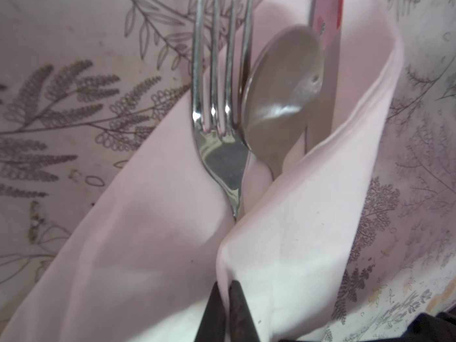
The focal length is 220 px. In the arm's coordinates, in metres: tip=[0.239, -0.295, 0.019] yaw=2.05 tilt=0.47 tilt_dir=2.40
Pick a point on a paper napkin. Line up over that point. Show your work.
Paper napkin: pixel (144, 267)
Going straight down, the gripper lands at: (215, 276)
Offset right in the image ≈ -0.031 m
Offset up in the image ≈ 0.019 m
Image right, in the arm's axes = (cos(yaw), sin(yaw)) = (cos(2.05), sin(2.05)) = (-0.461, 0.887)
Image up, in the arm's axes = (-sin(yaw), cos(yaw)) = (-0.887, -0.461)
Move = offset right × image right + offset up × image up = -0.031 × (-0.461, 0.887) + 0.019 × (-0.887, -0.461) = (-0.003, -0.036) m
New position = tip + move = (0.239, -0.295) + (-0.003, -0.036) = (0.236, -0.331) m
Distance to move = √((-0.003)² + (-0.036)²) = 0.036 m
Already lined up (within 0.02 m)? 0.036 ≥ 0.02, so no
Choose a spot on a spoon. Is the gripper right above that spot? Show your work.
Spoon: pixel (282, 91)
Going straight down, the gripper lands at: (215, 276)
Offset right in the image ≈ 0.025 m
Offset up in the image ≈ 0.078 m
Image right, in the arm's axes = (cos(yaw), sin(yaw)) = (cos(2.05), sin(2.05)) = (-0.461, 0.887)
Image up, in the arm's axes = (-sin(yaw), cos(yaw)) = (-0.887, -0.461)
Move = offset right × image right + offset up × image up = 0.025 × (-0.461, 0.887) + 0.078 × (-0.887, -0.461) = (-0.081, -0.014) m
New position = tip + move = (0.239, -0.295) + (-0.081, -0.014) = (0.158, -0.309) m
Distance to move = √((-0.081)² + (-0.014)²) = 0.082 m
Lined up (within 0.02 m)? 0.082 ≥ 0.02, so no
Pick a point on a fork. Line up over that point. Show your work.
Fork: pixel (221, 158)
Going straight down, the gripper lands at: (215, 276)
Offset right in the image ≈ 0.002 m
Offset up in the image ≈ 0.054 m
Image right, in the arm's axes = (cos(yaw), sin(yaw)) = (cos(2.05), sin(2.05)) = (-0.461, 0.887)
Image up, in the arm's axes = (-sin(yaw), cos(yaw)) = (-0.887, -0.461)
Move = offset right × image right + offset up × image up = 0.002 × (-0.461, 0.887) + 0.054 × (-0.887, -0.461) = (-0.049, -0.023) m
New position = tip + move = (0.239, -0.295) + (-0.049, -0.023) = (0.190, -0.318) m
Distance to move = √((-0.049)² + (-0.023)²) = 0.054 m
Already lined up (within 0.02 m)? 0.054 ≥ 0.02, so no
